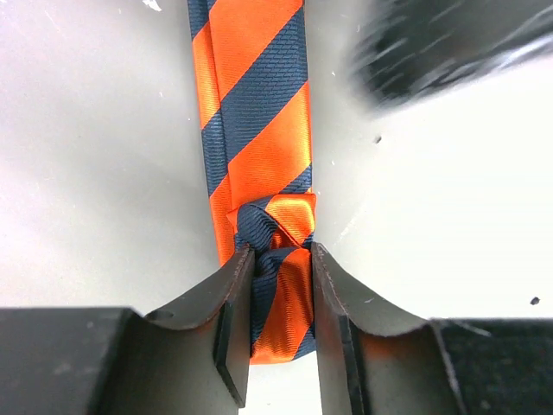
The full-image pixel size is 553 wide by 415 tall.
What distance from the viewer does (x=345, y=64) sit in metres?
0.134

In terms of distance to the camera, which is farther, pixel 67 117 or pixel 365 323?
pixel 67 117

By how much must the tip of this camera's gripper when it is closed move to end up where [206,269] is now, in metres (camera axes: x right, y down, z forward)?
(-0.035, 0.009, 0.008)

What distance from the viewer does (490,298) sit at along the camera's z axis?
0.160 m

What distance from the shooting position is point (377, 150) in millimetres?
143

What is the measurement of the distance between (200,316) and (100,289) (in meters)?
0.112

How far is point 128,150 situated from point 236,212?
0.175 feet

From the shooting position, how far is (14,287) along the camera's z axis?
160 mm

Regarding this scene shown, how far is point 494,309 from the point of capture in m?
0.161

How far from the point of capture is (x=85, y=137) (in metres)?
0.141

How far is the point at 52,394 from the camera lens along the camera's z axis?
3.0 centimetres

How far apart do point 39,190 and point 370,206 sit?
146 mm

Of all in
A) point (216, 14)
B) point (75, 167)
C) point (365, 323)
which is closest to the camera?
point (365, 323)

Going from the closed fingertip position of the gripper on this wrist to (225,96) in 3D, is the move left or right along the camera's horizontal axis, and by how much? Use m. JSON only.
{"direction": "left", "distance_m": 0.022}

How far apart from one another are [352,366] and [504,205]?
0.132 metres

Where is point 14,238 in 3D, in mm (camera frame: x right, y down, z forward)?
(-123, 14, 153)

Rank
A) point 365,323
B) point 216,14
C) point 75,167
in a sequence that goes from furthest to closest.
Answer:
point 75,167 → point 216,14 → point 365,323

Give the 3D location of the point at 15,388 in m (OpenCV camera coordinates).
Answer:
(-0.024, 0.016, 0.030)

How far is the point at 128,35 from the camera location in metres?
0.131

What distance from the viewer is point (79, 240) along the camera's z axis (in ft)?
0.504

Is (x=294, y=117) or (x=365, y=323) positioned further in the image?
(x=294, y=117)

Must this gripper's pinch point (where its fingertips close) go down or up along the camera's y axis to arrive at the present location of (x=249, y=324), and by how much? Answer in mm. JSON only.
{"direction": "down", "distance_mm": 20}

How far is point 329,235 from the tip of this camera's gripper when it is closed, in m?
0.022

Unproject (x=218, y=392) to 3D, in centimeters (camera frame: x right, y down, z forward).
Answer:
(-1.3, 3.7, 6.7)

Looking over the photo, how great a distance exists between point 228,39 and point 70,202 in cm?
9.9

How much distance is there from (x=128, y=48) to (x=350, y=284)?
0.401 feet
